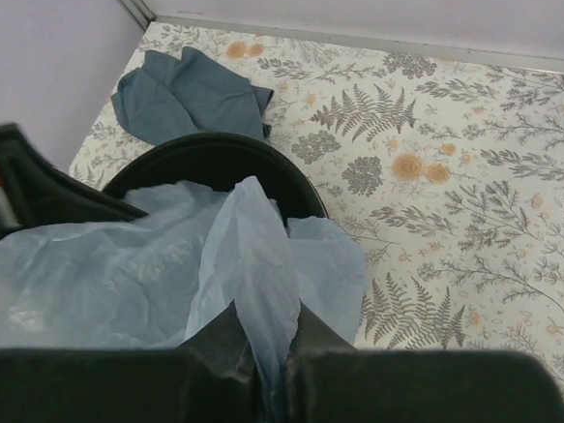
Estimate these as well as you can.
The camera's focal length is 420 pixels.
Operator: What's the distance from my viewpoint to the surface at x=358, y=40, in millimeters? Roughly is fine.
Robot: 682 millimeters
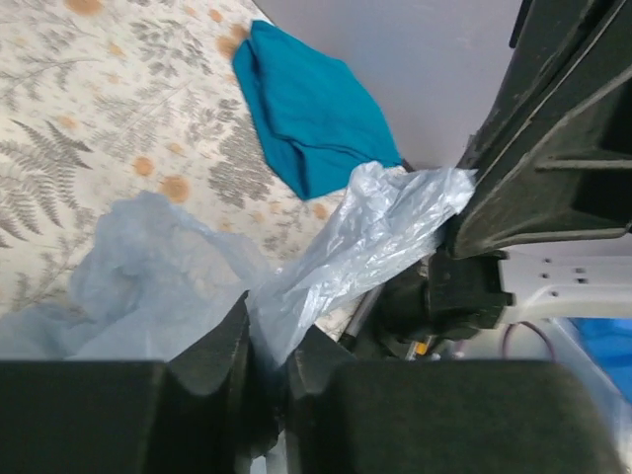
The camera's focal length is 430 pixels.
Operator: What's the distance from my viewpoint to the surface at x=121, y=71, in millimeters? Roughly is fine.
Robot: 446 millimeters
